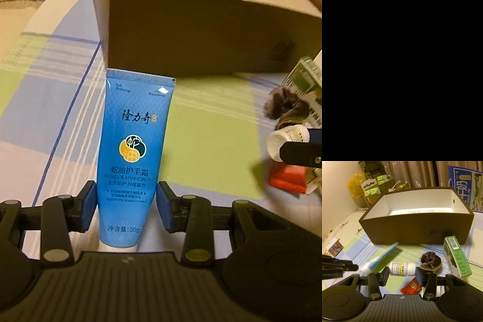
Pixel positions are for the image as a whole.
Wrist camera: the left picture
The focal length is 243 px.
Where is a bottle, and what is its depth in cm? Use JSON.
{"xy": [294, 134], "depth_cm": 17.4}
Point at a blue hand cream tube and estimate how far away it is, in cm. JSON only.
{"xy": [134, 149], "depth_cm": 14.2}
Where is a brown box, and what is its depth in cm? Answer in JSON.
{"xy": [205, 32], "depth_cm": 23.4}
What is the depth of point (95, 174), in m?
0.221
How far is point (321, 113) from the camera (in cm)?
25.6
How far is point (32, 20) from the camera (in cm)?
34.0
